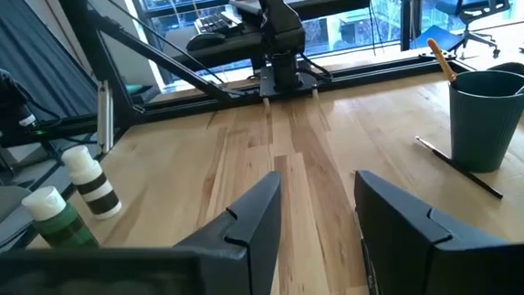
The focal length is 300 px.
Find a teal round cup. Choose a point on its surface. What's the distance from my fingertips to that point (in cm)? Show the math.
Where the fingertips would meet: pixel (323, 180), depth ≈ 10.9 cm
Teal round cup: pixel (487, 108), depth ≈ 31.3 cm
Ahead = object depth - fingertip depth = 31.3 - 10.9 = 20.4 cm
Right of the fingertips ≈ 19.4 cm
Down from the fingertips ≈ -4.2 cm
Straight-line distance = √(ahead² + right² + down²) = √(20.4² + 19.4² + (-4.2)²) = 28.5 cm
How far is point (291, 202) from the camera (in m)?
0.37
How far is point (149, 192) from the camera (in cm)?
42.7
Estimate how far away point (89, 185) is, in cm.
36.2
